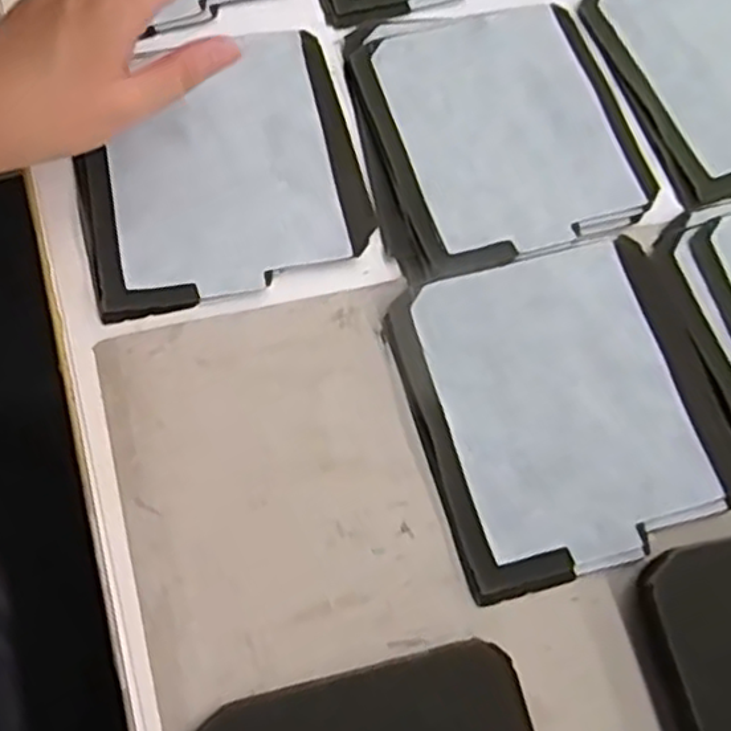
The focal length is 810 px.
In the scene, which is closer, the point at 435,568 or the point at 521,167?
the point at 435,568

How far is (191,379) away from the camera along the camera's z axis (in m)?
0.36

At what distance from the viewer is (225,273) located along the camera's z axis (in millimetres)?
373

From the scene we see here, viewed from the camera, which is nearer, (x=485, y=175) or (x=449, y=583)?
(x=449, y=583)

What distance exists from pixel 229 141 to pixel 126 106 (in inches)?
2.82

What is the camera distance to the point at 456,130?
0.41 metres

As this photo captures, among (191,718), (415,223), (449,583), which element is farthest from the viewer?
(415,223)

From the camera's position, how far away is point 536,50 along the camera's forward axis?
43.2cm

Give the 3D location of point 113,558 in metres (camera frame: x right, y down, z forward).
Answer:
(-0.106, 0.080, 0.339)

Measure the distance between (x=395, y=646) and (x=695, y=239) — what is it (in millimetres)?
243

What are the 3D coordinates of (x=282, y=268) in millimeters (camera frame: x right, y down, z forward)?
(-39, -46, 380)

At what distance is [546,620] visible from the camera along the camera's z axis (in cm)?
36.1

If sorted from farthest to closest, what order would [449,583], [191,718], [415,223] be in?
[415,223], [449,583], [191,718]

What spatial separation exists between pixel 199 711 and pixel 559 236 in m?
0.27

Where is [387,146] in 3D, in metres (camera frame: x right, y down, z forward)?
(0.011, -0.110, 0.405)

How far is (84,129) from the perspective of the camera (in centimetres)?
32.4

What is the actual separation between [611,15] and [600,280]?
0.16 m

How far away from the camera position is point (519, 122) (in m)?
0.42

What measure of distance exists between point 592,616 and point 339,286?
0.18 metres

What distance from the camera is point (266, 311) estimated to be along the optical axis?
0.38m

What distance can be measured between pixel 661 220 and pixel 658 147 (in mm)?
43

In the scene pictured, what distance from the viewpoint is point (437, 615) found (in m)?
0.35

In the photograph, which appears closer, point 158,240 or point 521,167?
point 158,240
